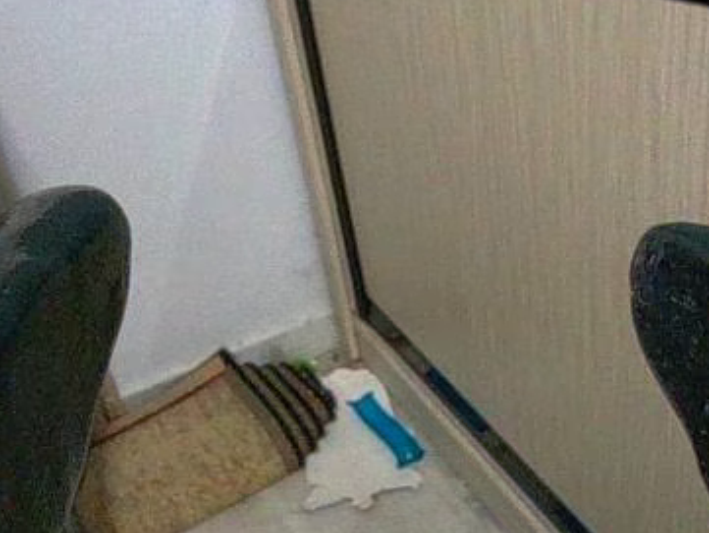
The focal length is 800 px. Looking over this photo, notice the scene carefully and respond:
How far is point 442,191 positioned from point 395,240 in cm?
18.3

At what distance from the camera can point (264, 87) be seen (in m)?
1.027

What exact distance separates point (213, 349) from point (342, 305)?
19.6 centimetres

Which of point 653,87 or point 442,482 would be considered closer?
point 653,87

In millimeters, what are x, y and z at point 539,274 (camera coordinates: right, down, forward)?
(155, 6, 684)

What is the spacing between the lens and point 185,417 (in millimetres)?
1080

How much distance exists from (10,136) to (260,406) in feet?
1.515

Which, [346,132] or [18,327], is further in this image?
[346,132]

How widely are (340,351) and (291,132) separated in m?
0.343

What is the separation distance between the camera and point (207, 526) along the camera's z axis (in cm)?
99.8

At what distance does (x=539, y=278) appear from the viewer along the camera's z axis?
68.7 cm

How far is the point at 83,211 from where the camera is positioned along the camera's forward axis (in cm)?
8.9

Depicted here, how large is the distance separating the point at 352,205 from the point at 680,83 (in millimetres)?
619

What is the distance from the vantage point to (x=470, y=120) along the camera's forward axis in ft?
2.249

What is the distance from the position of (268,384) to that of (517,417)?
1.288 ft

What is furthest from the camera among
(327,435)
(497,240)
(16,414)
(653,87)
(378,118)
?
(327,435)

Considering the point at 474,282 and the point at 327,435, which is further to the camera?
the point at 327,435

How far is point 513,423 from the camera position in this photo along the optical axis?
863mm

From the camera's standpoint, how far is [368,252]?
1070 mm

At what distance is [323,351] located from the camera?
4.004ft

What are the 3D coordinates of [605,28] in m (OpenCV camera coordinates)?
(0.157, -0.149, 0.494)

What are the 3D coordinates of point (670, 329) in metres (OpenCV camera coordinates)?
(0.037, 0.007, 0.095)

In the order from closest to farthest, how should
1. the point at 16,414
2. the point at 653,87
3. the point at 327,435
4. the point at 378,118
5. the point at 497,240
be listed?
the point at 16,414
the point at 653,87
the point at 497,240
the point at 378,118
the point at 327,435
